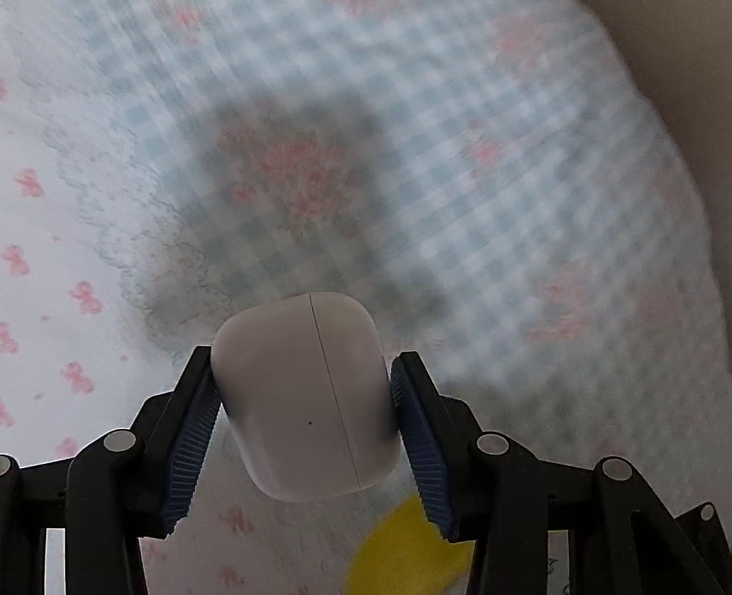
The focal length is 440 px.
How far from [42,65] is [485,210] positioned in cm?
25.9

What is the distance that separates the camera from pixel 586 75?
0.860ft

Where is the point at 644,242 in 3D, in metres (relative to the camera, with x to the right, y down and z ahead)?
(0.202, -0.034, 0.265)

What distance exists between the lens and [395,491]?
0.216 metres

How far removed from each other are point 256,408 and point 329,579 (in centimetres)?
16.8

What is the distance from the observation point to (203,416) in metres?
0.098

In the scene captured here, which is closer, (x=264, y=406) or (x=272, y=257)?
(x=264, y=406)

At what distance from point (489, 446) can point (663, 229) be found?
29.3cm

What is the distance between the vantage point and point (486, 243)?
0.228 meters

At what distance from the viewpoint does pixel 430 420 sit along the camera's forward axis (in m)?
0.090

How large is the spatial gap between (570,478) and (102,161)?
22.0cm

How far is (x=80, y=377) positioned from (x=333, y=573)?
0.170 metres

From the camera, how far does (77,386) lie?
17.2 centimetres

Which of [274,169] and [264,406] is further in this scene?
[274,169]

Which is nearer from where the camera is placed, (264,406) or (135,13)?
(264,406)

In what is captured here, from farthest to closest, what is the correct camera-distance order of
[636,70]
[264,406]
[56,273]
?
[636,70]
[56,273]
[264,406]

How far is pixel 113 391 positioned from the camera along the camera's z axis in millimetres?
178

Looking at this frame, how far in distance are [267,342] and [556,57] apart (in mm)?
284

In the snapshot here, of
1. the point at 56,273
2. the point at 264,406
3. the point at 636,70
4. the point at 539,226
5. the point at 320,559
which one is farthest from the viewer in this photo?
the point at 636,70

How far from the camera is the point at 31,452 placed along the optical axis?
0.535 feet

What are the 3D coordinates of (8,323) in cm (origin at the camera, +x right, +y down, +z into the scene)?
(-17.3, 1.8, 16.1)

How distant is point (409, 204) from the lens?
0.216 metres

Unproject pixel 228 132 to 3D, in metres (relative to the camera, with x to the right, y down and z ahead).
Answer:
(-0.065, -0.079, 0.192)
